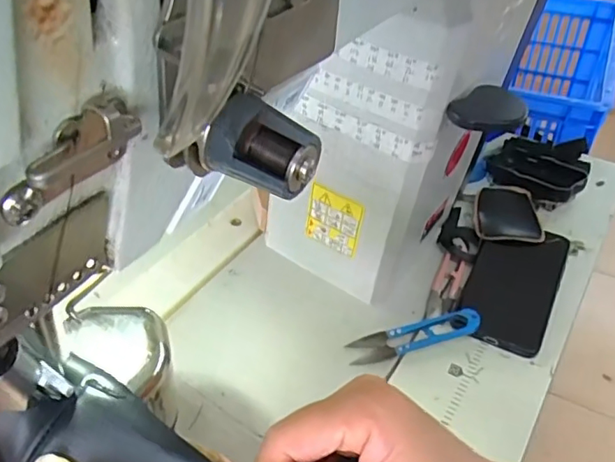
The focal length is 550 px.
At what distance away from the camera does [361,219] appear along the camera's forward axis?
451 mm

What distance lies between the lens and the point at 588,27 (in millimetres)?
1050

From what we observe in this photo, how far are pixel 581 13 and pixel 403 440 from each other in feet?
3.476

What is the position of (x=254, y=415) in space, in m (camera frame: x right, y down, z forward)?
(-0.039, 0.137, 0.412)

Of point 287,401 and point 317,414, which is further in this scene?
point 287,401

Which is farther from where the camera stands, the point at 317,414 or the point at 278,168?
the point at 317,414

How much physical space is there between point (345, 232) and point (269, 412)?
156 millimetres

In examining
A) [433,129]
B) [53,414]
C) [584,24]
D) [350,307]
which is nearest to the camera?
[53,414]

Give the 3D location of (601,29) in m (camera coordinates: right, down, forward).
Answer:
(0.545, -0.374, 1.027)

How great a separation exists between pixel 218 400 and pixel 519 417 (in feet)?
0.760

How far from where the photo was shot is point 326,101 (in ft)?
1.327

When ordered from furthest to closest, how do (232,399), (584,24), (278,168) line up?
(584,24) → (232,399) → (278,168)

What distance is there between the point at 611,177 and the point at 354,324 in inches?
15.33

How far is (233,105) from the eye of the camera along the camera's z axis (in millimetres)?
139

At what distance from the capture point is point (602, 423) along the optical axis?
1.238 m

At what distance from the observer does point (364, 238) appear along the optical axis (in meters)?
0.460

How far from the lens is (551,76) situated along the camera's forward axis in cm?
113.2

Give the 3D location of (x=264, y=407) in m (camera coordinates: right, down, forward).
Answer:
(-0.032, 0.133, 0.419)

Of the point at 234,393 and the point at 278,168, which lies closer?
the point at 278,168

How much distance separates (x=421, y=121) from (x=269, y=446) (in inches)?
9.36

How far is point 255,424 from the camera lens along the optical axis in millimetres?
406

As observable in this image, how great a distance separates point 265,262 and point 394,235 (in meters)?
0.141

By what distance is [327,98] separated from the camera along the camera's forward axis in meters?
0.403
